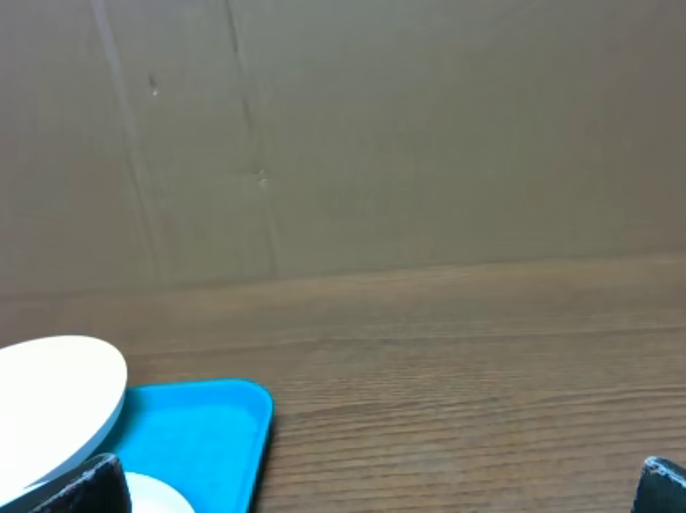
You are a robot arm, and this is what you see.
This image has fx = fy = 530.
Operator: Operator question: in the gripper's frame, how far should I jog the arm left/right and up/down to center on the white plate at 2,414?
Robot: left: 300 mm, down: 190 mm
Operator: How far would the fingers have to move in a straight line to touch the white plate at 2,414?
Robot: 442 mm
